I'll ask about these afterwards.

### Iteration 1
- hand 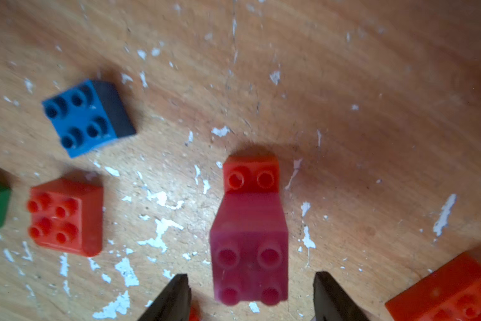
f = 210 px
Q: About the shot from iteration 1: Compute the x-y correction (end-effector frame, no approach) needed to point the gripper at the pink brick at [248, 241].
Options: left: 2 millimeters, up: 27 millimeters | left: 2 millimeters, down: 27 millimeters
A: left: 2 millimeters, up: 27 millimeters

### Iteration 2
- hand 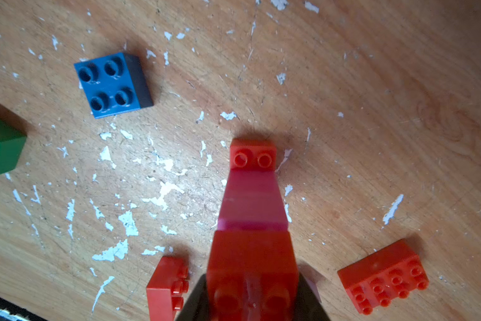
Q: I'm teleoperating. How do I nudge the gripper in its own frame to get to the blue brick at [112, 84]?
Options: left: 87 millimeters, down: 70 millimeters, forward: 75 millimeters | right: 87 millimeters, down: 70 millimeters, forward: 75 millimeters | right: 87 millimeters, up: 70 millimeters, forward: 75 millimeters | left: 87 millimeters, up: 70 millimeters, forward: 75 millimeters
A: left: 87 millimeters, up: 70 millimeters, forward: 75 millimeters
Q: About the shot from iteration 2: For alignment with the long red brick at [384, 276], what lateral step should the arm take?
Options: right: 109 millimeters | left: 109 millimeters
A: right: 109 millimeters
